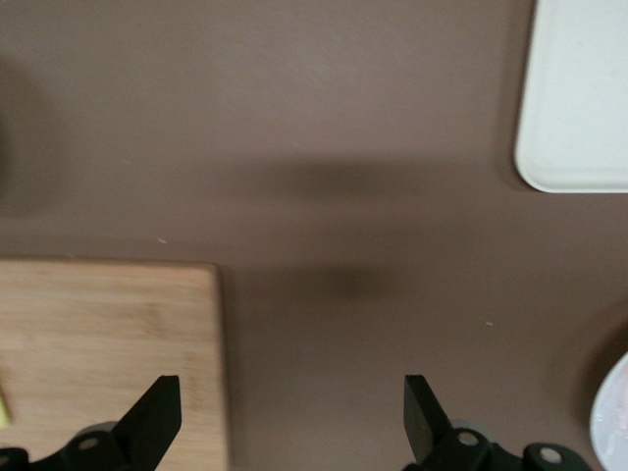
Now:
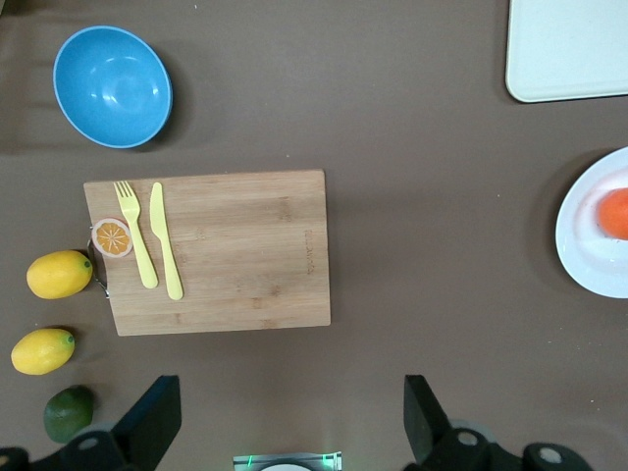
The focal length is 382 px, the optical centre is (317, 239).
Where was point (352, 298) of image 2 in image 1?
[260, 443]
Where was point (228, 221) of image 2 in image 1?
[70, 328]
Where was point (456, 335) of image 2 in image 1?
out of view
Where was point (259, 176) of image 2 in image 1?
[114, 269]
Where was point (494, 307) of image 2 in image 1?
out of view
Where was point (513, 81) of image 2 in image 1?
[525, 155]
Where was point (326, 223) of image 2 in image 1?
[219, 343]
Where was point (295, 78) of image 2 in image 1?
[170, 127]
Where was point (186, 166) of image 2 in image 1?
[9, 243]
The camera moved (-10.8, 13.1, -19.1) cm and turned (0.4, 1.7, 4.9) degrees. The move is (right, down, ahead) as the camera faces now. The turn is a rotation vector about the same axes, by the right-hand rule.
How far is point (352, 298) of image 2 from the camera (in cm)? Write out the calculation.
Match in image 1: (260, 443)
Lens distortion: small
Corrected for the turn = (260, 443) rotated by (-0.4, -1.7, -4.9) degrees = (266, 452)
Shift in y = 452 - 298 = 154 px
Pixels from centre = 452 - 239 = 213 px
Depth = (focal length * move down - pixels from centre * move ahead) / shift = (382 * 13.1 - 213 * (-19.1)) / 154 = (5004.2 - (-4068.3)) / 154 = 9072.5 / 154 = 58.9 cm
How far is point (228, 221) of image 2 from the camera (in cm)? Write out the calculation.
Match in image 1: (70, 328)
Lens distortion: small
Corrected for the turn = (70, 328) rotated by (-0.4, -1.7, -4.9) degrees = (62, 354)
Shift in x = 62 - 228 = -166 px
Pixels from centre = 62 - 317 = -255 px
Depth = (focal length * move right - pixels from centre * move ahead) / shift = (382 * (-10.8) - (-255) * (-19.1)) / (-166) = (-4125.6 - 4870.5) / (-166) = -8996.1 / (-166) = 54.2 cm
